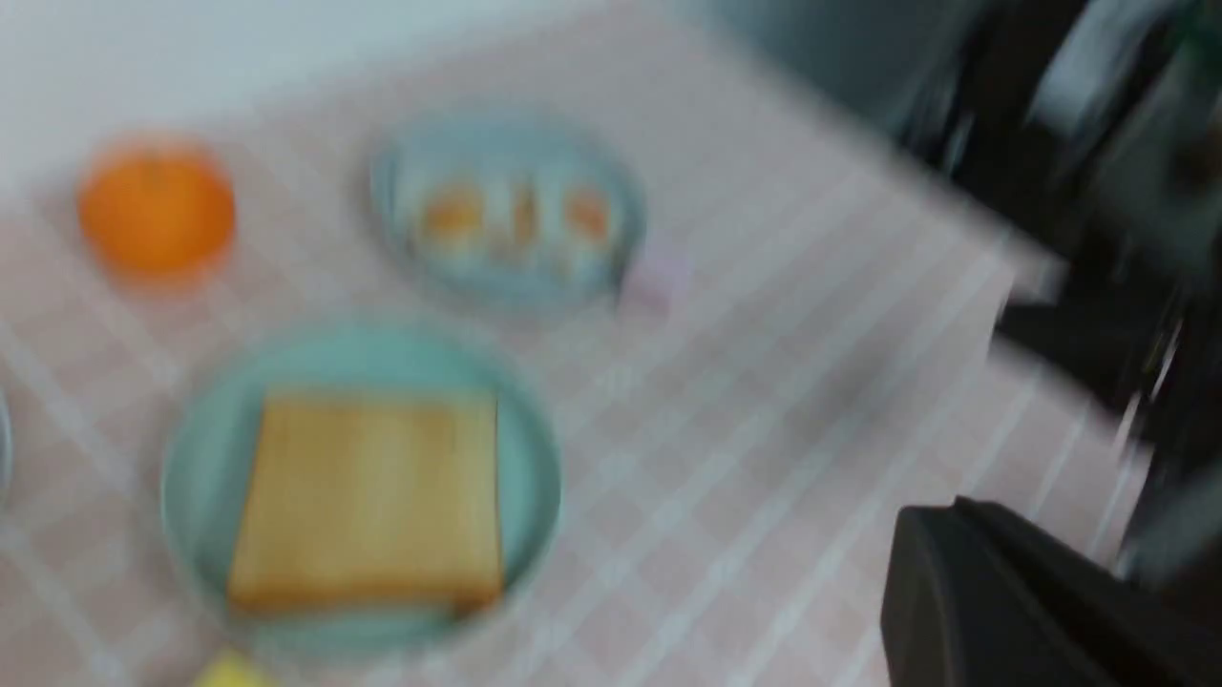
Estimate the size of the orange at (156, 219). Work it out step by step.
Real size: about 7.7 cm
Opposite edges: (153, 140), (160, 280)
Apparent size = sqrt((160 - 153)^2 + (280 - 140)^2) = 140 px
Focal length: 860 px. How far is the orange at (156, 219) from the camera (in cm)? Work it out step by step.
Depth = focal length * real size / apparent size = 860 * 7.7 / 140 = 47.3 cm
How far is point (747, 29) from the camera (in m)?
1.02
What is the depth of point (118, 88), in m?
0.51
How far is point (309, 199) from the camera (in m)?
0.59
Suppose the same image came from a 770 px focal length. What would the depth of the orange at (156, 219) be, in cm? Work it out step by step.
Depth = focal length * real size / apparent size = 770 * 7.7 / 140 = 42.4 cm
